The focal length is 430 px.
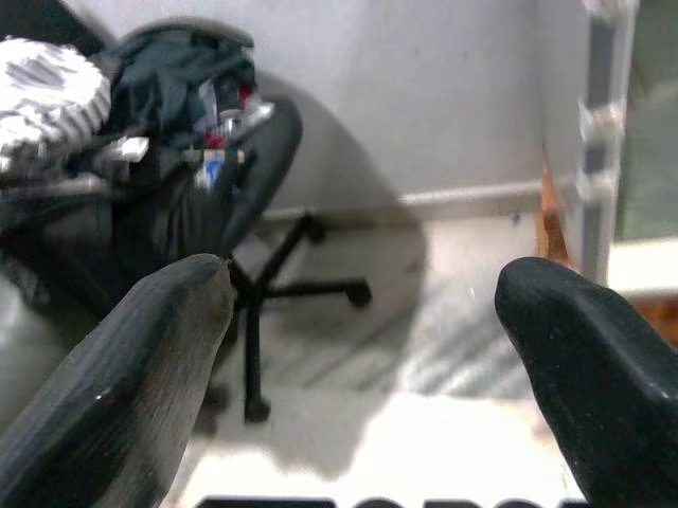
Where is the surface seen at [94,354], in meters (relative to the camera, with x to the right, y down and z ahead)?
(-0.035, 0.014, 0.061)

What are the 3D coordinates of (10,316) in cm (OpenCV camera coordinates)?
(-54.4, 10.3, 69.9)

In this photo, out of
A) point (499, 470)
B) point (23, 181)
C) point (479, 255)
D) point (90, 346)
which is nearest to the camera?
point (90, 346)

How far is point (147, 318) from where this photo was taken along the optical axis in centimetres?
6.6

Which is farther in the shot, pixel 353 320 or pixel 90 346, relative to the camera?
pixel 353 320

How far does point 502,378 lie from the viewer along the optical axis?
80.4 cm

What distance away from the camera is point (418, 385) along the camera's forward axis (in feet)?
2.79

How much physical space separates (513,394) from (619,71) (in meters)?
0.59

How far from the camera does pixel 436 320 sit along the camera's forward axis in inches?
36.56

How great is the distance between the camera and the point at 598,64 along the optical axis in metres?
0.36

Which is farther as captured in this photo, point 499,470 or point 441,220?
point 441,220

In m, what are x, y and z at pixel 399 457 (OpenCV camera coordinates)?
(0.104, 0.367, 0.770)

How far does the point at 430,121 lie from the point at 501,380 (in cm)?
55.1

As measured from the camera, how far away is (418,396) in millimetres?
835

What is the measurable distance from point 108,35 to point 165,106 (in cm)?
42.1

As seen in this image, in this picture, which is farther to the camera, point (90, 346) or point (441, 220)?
point (441, 220)

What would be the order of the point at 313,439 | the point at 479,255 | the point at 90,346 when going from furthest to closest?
the point at 479,255 → the point at 313,439 → the point at 90,346

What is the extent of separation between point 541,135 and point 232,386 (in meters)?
0.88

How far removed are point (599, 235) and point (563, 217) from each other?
193mm

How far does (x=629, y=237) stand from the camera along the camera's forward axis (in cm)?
60.8

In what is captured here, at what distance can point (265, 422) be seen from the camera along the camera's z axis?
0.90 metres

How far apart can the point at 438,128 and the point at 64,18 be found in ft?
2.60

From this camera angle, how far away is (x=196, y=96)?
0.74m
